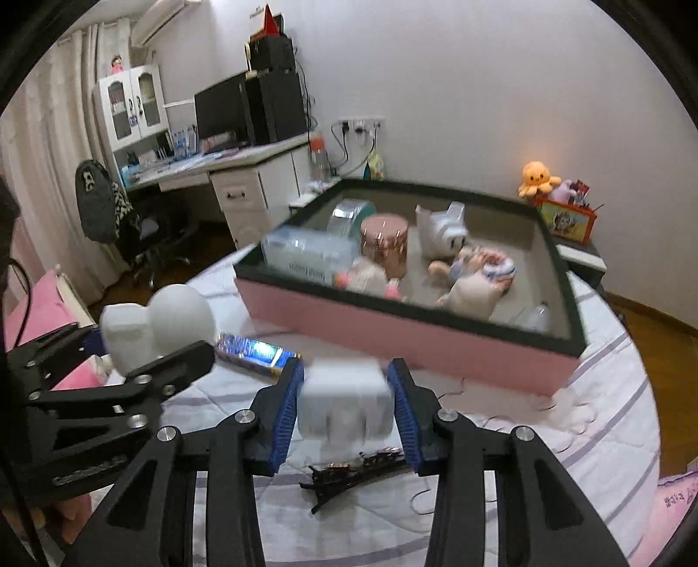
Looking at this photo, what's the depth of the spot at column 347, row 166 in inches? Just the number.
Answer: 51.1
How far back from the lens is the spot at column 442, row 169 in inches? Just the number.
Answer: 43.9
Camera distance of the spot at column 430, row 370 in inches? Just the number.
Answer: 7.2
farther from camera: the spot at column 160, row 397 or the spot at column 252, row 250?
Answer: spot at column 252, row 250
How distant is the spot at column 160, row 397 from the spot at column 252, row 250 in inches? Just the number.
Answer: 6.6
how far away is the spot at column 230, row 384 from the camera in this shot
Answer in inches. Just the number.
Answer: 7.4
